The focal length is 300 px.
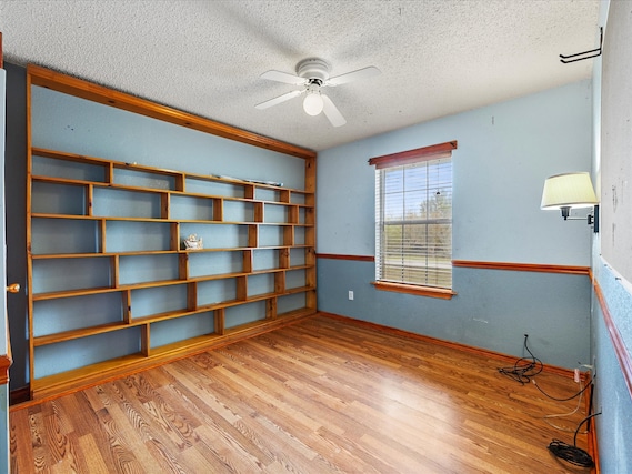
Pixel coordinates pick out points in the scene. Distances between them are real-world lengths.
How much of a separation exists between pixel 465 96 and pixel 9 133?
12.8 ft

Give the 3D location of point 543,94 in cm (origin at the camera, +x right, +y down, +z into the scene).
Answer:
(209, -131, 287)

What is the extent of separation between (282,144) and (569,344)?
3764mm

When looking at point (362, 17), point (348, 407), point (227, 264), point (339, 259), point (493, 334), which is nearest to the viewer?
point (362, 17)

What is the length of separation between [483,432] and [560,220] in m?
1.99

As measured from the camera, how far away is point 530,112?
2941 millimetres

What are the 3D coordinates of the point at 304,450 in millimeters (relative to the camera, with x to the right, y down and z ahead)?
(-70, 1254, 1755)

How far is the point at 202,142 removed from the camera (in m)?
3.44

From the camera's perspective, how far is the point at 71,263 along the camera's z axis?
250cm

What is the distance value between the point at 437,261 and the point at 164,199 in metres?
3.10

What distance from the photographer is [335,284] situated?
4510 millimetres

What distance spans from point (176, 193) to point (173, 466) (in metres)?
2.32

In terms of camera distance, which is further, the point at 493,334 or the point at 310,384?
the point at 493,334

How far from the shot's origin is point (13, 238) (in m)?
2.19

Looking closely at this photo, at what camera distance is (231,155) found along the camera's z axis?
12.2ft

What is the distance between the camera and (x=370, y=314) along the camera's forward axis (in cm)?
409

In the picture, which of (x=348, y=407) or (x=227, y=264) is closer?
(x=348, y=407)

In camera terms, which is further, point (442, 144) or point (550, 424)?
point (442, 144)

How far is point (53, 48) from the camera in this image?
2.01 meters

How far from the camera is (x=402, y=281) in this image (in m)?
3.88

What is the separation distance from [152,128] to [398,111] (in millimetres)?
2603

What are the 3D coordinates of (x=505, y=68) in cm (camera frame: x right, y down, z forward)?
(151, -135, 248)

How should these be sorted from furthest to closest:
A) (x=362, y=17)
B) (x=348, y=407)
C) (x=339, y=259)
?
(x=339, y=259) → (x=348, y=407) → (x=362, y=17)
